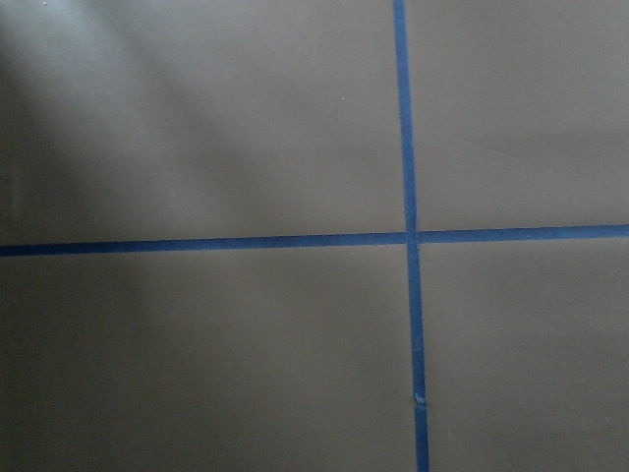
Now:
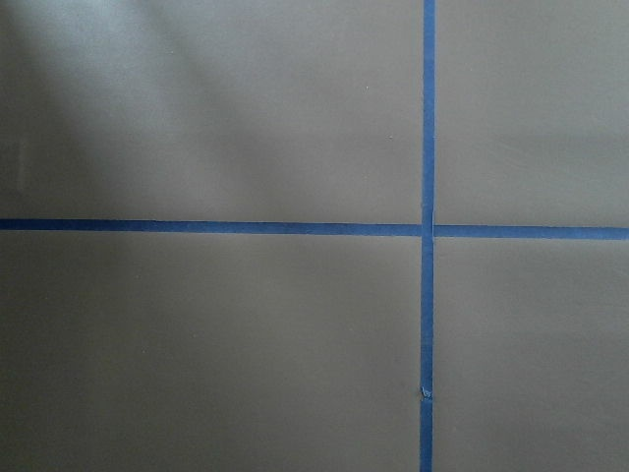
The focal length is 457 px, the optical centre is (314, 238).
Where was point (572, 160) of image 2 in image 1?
[554, 159]
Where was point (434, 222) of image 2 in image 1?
[418, 229]
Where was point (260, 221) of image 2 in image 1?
[247, 237]
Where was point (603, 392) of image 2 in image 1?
[598, 391]
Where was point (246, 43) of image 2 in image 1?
[223, 62]
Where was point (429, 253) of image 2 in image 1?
[415, 259]
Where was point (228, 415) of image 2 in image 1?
[225, 430]
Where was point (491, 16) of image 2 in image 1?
[465, 18]
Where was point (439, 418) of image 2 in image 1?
[434, 424]
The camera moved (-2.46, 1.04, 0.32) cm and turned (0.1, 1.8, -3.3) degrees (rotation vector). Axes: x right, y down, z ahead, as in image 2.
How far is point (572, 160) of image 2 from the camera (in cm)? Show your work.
Same point in image 1: (554, 159)
Lens distortion: small
With the camera's turn undone = (554, 159) rotated by (-0.1, -1.8, 3.3) degrees = (540, 174)
Disparity in x = 540 − 572 = -32 px
Pixels from centre = 540 − 314 = 226 px
Depth = (focal length × move right − pixels from centre × move ahead) / disparity = (457 × (-2.46) − 226 × 0.32) / (-32) = (-1124.22 − 72.32) / (-32) = -1196.54 / (-32) = 37.4 cm
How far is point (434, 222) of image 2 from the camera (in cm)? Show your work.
Same point in image 1: (418, 229)
Lens distortion: small
With the camera's turn undone = (418, 229) rotated by (-0.1, -1.8, 3.3) degrees = (403, 235)
Disparity in x = 403 − 434 = -31 px
Pixels from centre = 403 − 314 = 89 px
Depth = (focal length × move right − pixels from centre × move ahead) / disparity = (457 × (-2.46) − 89 × 0.32) / (-31) = (-1124.22 − 28.48) / (-31) = -1152.7 / (-31) = 37.2 cm
